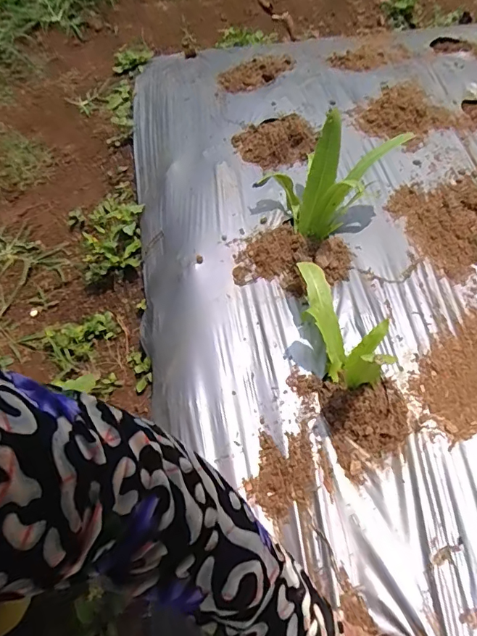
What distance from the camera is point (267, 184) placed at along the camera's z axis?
2.013 ft

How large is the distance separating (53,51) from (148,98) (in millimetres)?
378

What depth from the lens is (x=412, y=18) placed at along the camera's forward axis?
118.7cm

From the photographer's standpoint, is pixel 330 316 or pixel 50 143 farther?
pixel 50 143

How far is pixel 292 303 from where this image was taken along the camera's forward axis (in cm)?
53.6

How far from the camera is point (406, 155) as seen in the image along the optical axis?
0.656 m

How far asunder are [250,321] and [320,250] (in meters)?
0.120

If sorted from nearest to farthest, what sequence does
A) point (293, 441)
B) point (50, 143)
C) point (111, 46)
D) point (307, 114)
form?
point (293, 441), point (307, 114), point (50, 143), point (111, 46)

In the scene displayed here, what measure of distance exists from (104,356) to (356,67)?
0.650 metres

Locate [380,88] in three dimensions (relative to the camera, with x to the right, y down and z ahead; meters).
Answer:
(0.229, -0.372, 0.744)

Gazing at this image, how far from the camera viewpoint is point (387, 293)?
1.746 feet

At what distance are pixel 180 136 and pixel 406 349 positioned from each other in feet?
1.627

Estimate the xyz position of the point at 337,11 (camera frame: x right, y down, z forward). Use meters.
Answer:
(0.259, -0.803, 1.208)

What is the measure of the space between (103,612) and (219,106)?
72.6 centimetres

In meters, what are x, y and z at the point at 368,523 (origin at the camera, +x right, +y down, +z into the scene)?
(0.118, 0.186, 0.418)

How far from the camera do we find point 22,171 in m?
0.903

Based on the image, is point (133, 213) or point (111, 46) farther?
point (111, 46)

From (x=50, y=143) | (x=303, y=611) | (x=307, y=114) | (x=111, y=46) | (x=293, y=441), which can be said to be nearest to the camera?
(x=303, y=611)

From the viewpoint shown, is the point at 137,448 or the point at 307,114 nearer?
the point at 137,448

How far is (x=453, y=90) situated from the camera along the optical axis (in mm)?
738

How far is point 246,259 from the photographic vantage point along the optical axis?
1.869 ft

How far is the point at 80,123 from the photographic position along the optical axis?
1001 millimetres

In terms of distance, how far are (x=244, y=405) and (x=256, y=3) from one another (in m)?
1.201
